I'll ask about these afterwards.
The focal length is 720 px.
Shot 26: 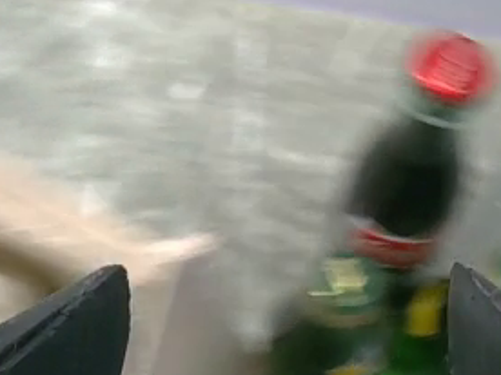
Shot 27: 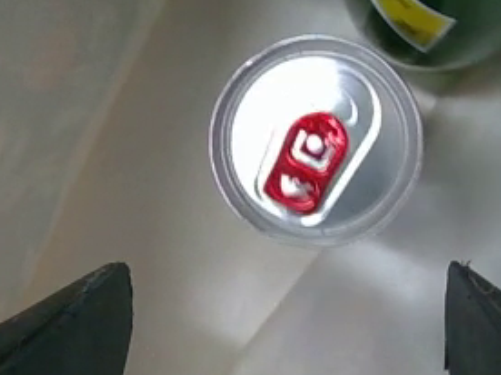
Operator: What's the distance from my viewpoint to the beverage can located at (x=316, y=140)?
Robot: 0.171 m
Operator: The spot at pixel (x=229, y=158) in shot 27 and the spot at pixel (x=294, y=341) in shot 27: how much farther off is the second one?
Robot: 0.110 m
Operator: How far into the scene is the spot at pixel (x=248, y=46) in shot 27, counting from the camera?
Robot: 0.303 m
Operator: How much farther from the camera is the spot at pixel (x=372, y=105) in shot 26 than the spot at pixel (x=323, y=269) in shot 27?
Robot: 0.213 m
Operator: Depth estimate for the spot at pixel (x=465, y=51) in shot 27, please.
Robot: 0.204 m
